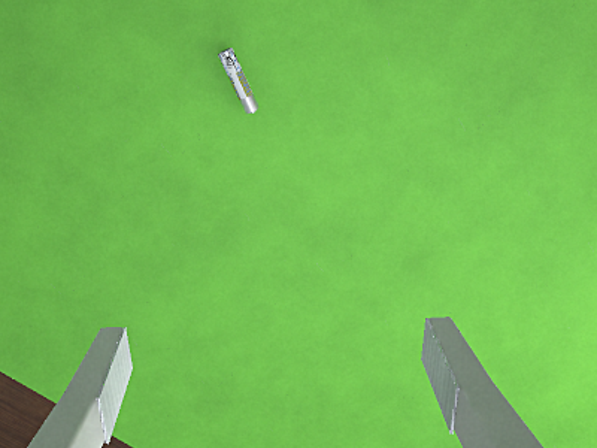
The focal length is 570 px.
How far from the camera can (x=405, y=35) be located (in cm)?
38.8

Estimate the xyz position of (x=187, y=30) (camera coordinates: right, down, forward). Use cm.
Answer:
(-7.4, -12.8, 37.8)

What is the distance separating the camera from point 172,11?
37.2cm

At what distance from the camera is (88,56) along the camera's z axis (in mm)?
380

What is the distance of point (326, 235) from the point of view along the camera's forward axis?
445 millimetres

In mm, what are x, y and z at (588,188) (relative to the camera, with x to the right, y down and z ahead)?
(218, -26, 441)

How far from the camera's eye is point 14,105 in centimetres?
39.0

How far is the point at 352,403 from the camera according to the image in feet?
1.688

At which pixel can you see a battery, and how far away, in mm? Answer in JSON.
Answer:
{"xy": [238, 81], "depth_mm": 383}

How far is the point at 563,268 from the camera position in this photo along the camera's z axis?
46.8 cm

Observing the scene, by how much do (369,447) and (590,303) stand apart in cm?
23.2

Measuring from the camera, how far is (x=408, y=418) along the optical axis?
525 mm
